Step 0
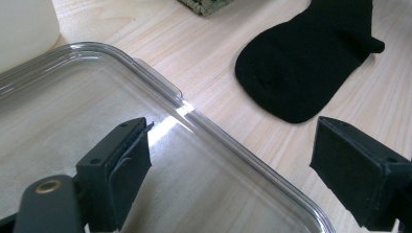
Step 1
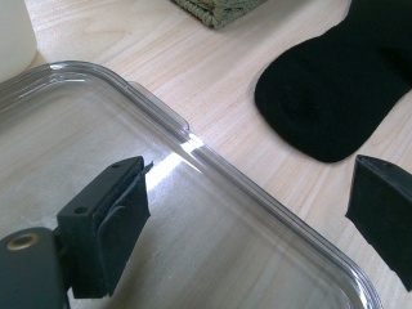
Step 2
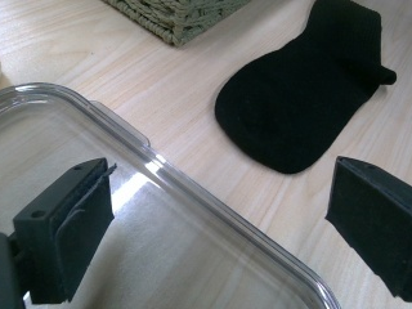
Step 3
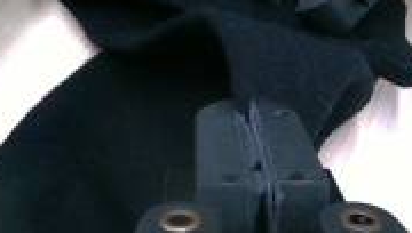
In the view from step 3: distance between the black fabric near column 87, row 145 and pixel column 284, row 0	0.108 m.
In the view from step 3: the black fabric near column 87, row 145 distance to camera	0.134 m.
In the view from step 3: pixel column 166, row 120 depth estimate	0.150 m.
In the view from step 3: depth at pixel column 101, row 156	0.132 m.
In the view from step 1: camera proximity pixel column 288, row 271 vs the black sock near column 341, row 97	Pixel column 288, row 271.
